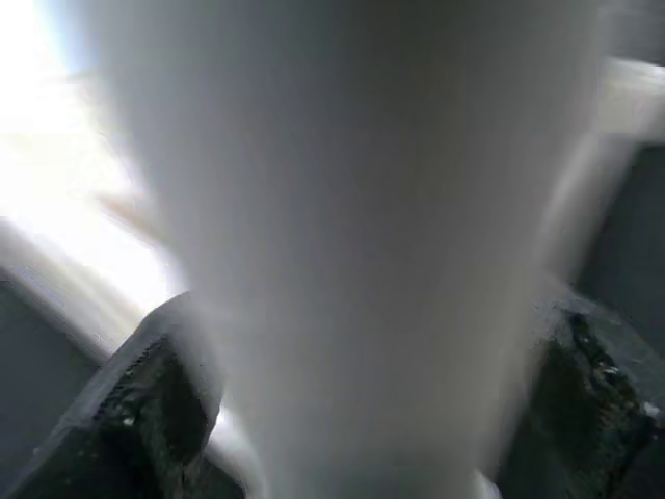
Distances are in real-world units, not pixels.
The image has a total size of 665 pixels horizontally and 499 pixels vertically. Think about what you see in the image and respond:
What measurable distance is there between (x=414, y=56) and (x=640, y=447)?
6.7 centimetres

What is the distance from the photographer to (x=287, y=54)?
0.234 feet

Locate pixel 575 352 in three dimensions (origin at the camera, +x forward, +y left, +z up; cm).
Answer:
(6.1, -3.5, -1.5)

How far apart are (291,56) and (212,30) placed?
0.064 ft

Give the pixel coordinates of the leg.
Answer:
(343, 239)

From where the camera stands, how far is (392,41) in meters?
0.068

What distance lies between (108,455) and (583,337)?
6.9 cm

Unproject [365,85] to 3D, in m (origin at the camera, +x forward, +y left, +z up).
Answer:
(0.071, -0.006, 0.027)

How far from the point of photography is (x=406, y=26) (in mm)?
68

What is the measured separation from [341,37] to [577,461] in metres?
0.078

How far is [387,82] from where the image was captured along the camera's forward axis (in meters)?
0.070

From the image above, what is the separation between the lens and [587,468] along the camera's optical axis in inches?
2.60

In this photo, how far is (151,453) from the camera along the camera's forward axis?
0.211 feet

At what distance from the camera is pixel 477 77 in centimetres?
7.1

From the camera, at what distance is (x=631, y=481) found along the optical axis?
0.201ft
